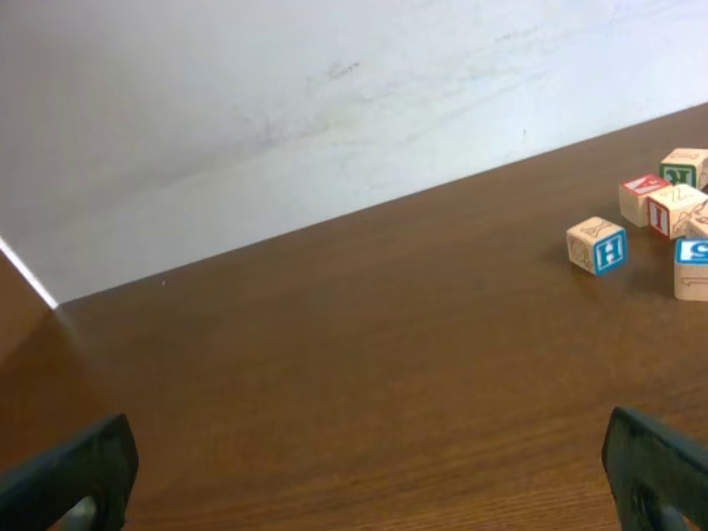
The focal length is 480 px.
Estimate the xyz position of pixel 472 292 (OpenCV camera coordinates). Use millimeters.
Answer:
(101, 23, 401)

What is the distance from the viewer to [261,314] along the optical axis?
0.493 metres

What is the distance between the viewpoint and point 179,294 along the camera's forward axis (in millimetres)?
607

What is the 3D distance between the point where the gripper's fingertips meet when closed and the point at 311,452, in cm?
24.4

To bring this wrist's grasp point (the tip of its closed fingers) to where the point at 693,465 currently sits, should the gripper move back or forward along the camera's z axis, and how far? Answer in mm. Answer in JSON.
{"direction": "back", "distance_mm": 26}

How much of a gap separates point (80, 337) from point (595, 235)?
0.589 meters

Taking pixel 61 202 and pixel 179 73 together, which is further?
pixel 61 202

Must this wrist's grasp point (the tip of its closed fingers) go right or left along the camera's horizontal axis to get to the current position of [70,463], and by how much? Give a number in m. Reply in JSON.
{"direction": "left", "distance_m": 0.047}

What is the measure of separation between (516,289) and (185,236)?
0.460 meters

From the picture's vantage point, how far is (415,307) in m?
0.414

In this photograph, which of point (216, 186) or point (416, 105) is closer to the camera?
point (416, 105)

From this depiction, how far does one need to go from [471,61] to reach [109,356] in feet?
1.702

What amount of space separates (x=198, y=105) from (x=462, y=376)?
44.1cm

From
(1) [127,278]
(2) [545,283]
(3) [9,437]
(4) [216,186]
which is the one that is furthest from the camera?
(1) [127,278]

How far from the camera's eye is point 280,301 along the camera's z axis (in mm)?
503

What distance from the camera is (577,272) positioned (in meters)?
0.376

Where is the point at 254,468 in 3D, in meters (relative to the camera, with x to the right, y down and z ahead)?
(-0.067, 0.137, 0.325)

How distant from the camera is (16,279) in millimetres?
686

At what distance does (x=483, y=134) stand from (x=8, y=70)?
55.5 cm

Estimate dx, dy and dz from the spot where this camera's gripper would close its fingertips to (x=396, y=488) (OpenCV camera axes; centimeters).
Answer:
(2.2, 9.5, 17.9)

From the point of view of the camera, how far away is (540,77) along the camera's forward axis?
0.539 metres

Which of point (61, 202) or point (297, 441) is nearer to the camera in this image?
point (297, 441)

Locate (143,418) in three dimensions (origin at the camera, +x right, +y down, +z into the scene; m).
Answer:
(-0.180, 0.131, 0.416)

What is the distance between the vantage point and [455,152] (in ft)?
1.933

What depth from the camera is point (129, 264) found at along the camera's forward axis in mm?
687

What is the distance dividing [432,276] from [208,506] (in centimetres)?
25.8

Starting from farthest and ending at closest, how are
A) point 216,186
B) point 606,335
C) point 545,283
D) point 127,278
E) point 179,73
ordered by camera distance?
point 127,278 > point 216,186 > point 179,73 > point 545,283 > point 606,335
